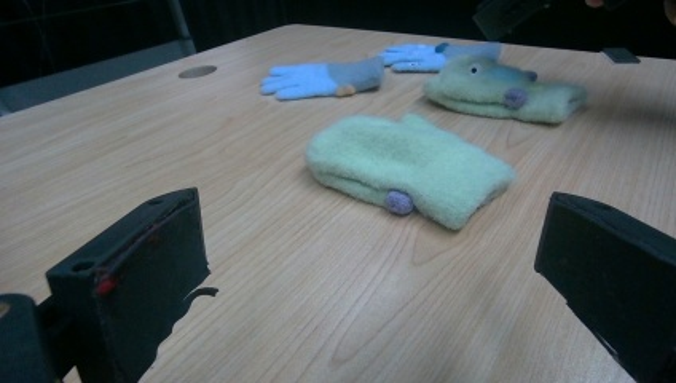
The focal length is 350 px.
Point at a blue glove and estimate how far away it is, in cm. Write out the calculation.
Location: (298, 82)
Edge pixels: (261, 85), (382, 75)
Size in pixels = sqrt((382 - 261)**2 + (85 - 75)**2) = 121 px
Actual size ~ 12.8 cm
Distance from the camera = focal length * actual size / size in pixels = 350 * 12.8 / 121 = 37.0 cm
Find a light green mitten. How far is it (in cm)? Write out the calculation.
Location: (397, 163)
Edge pixels: (321, 132), (492, 197)
Size in pixels = sqrt((492 - 321)**2 + (197 - 132)**2) = 183 px
Actual size ~ 10.8 cm
Distance from the camera = focal length * actual size / size in pixels = 350 * 10.8 / 183 = 20.7 cm
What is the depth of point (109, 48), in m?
1.495
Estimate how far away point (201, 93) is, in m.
0.384
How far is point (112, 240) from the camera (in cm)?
6.6
